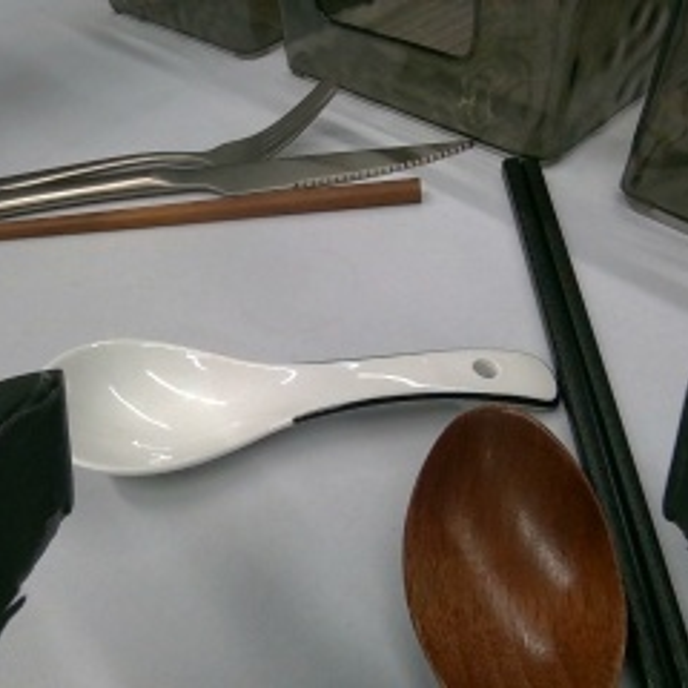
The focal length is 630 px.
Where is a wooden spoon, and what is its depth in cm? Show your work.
Location: (511, 577)
Edge pixels: (405, 547), (609, 547)
Size in pixels = 609 - 405 = 204 px
True size ≈ 4.0 cm
Depth = focal length × true size / size in pixels = 630 × 4.0 / 204 = 12.4 cm
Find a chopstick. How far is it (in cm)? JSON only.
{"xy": [660, 634], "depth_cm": 12.0}
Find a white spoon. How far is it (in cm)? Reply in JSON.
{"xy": [170, 405], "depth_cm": 16.1}
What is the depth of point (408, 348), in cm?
17.9
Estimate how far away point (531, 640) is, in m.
0.12
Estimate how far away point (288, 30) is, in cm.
29.0
